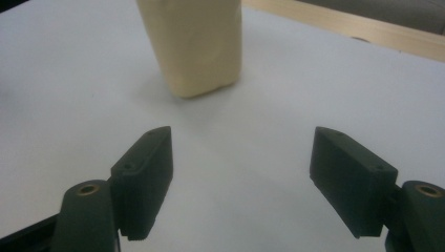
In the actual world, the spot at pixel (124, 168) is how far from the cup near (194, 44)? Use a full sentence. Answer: The distance separating the spot at pixel (124, 168) and the cup near (194, 44) is roughly 15.0 cm.
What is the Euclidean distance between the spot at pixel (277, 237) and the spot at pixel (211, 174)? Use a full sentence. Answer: The straight-line distance between the spot at pixel (277, 237) and the spot at pixel (211, 174) is 7.1 cm.
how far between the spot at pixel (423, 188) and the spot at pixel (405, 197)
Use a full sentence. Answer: The Euclidean distance from the spot at pixel (423, 188) to the spot at pixel (405, 197) measures 0.7 cm.
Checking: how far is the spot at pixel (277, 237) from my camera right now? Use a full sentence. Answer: Relative to the camera, the spot at pixel (277, 237) sits at a depth of 16.6 cm.
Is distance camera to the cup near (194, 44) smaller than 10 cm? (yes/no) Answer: no
